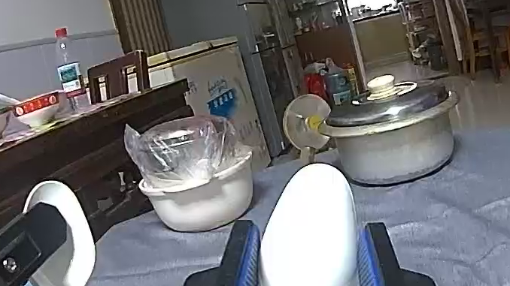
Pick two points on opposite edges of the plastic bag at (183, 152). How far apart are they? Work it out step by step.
Physical size: about 16.6 cm
Edge pixels: (133, 160), (241, 144)
Size in pixels = sqrt((241 - 133)^2 + (160 - 144)^2) = 109 px
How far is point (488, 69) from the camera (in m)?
4.377
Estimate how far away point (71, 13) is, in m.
2.258
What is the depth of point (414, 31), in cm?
497.3
